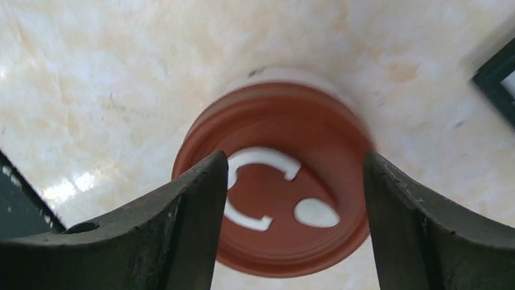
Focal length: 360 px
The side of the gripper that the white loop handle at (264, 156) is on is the left.
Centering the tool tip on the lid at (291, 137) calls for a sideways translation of 0.003 m to the left.
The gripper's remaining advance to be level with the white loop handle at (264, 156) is 0.017 m.
